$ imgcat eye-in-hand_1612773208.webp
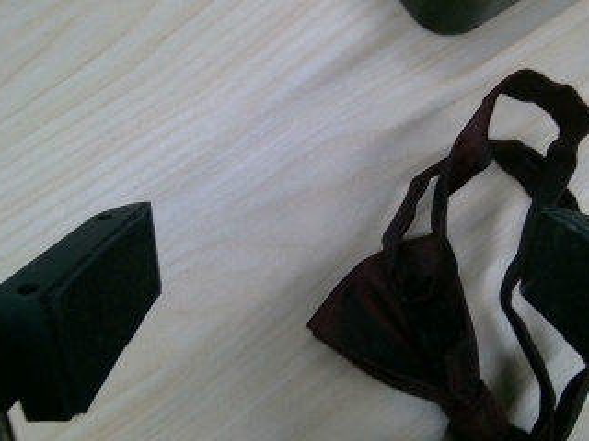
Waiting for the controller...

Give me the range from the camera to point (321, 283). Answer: about 149 mm
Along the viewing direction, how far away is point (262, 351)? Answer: about 147 mm
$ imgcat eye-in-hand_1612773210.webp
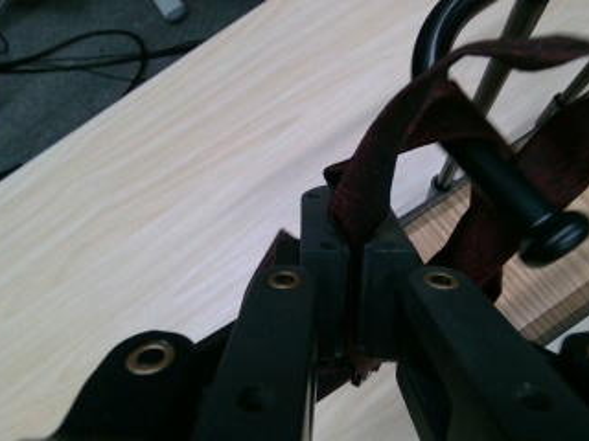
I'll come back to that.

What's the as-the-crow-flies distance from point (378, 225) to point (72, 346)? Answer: about 276 mm
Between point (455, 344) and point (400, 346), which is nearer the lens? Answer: point (455, 344)
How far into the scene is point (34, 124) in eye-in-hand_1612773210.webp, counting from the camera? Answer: about 1199 mm
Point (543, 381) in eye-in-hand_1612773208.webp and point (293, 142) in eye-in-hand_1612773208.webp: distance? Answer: about 122 mm
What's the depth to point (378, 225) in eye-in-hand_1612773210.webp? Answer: about 95 mm
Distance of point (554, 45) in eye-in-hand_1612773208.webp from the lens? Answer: about 154 mm
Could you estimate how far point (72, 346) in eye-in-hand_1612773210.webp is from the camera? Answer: about 288 mm
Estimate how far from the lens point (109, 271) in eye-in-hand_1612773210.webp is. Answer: about 299 mm
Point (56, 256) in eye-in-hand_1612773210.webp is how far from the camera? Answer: about 313 mm
